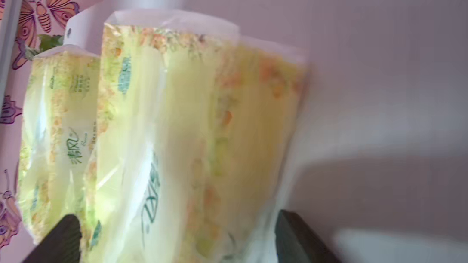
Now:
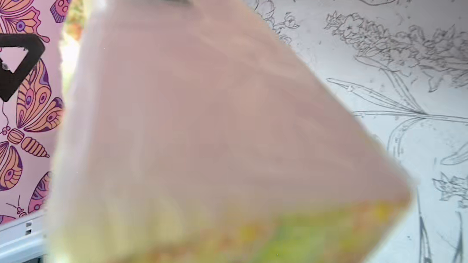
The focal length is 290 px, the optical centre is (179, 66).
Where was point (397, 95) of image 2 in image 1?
out of view
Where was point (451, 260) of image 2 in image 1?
out of view
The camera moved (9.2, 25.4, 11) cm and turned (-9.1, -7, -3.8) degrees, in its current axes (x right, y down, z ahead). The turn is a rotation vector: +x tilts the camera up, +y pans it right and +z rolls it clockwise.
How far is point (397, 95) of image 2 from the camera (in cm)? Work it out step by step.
Match in image 1: out of view, so can't triangulate
Depth by eye ≈ 23.6 cm
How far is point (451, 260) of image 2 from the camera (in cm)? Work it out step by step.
Match in image 1: out of view, so can't triangulate
Depth by eye ≈ 19.6 cm
